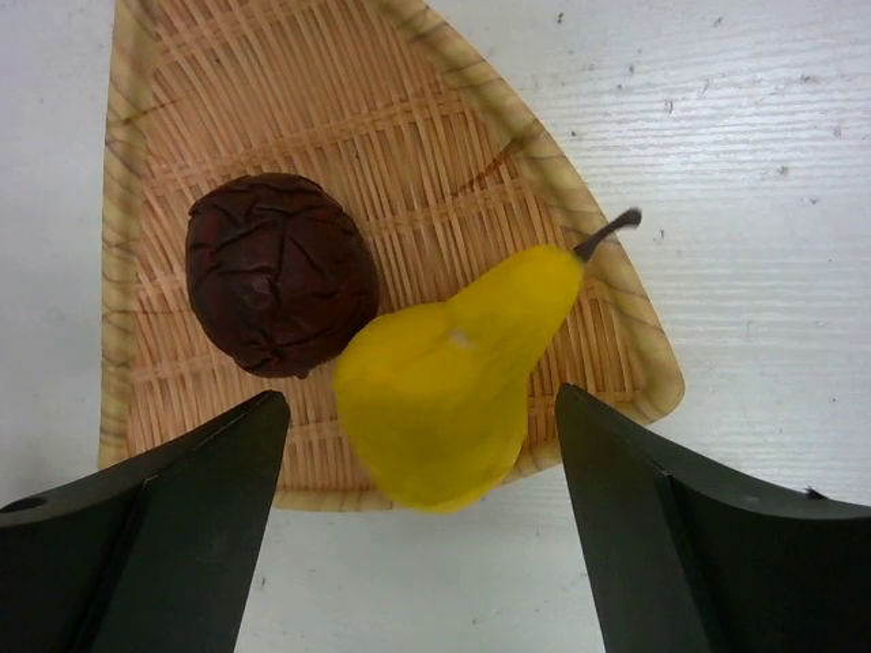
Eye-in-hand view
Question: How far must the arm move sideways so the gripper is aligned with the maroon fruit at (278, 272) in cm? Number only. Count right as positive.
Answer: -4.5

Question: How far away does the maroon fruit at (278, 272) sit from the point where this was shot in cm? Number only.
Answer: 16.8

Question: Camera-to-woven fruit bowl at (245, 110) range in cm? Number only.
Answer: 19.8

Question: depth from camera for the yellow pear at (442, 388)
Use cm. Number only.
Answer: 15.0

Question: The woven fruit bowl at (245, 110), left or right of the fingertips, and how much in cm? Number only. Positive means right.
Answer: -6.6

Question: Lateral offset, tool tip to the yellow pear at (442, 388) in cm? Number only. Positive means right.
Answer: +0.6

